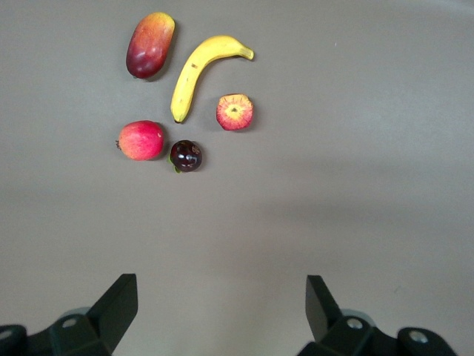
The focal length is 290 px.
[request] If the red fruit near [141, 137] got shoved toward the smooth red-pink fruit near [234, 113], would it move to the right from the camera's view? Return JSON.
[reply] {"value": "yes"}
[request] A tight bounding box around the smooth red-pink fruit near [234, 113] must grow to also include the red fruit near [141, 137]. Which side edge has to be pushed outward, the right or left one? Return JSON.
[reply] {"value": "left"}
